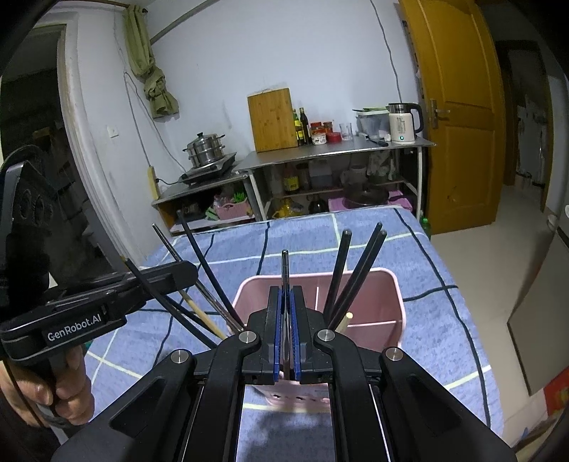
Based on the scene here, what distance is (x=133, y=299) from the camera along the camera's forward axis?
3.79 inches

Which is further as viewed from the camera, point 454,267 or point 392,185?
point 392,185

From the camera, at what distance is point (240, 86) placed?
1.278m

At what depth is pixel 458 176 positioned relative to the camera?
1088 millimetres

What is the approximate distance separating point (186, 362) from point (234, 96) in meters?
1.693

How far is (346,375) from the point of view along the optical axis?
57 millimetres

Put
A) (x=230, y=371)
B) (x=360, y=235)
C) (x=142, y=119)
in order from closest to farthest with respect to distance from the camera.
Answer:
(x=230, y=371)
(x=360, y=235)
(x=142, y=119)

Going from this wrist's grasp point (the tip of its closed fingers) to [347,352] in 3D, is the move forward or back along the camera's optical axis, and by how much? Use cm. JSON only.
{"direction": "back", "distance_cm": 6.1}

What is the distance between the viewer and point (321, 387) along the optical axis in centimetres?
14.9

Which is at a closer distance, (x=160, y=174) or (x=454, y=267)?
(x=454, y=267)

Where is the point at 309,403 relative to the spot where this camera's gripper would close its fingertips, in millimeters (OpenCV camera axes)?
(29, 149, 66)

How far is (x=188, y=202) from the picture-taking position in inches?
57.98

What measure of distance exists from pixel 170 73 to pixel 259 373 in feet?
6.478

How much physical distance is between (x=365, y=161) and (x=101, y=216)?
1.819 metres

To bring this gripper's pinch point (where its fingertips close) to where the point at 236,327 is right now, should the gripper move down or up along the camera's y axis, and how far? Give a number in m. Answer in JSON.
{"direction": "down", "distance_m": 0.041}

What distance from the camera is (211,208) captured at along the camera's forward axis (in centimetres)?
141.1

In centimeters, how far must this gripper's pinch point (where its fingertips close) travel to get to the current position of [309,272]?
27.8

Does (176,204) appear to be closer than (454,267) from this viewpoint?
No

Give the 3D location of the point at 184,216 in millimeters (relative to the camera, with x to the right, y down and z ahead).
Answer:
(-703, -164, 1456)

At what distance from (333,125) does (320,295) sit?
148.5cm

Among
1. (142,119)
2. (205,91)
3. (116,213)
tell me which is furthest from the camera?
(205,91)

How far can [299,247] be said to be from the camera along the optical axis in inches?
18.63

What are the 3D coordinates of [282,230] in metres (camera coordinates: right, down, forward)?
(-0.001, -0.022, 0.534)

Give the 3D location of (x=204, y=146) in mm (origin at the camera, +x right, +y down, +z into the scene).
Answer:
(-498, -593, 1244)

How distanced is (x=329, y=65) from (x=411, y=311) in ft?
5.139

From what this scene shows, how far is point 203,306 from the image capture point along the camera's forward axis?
0.383 m

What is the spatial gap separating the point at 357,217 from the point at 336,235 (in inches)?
3.11
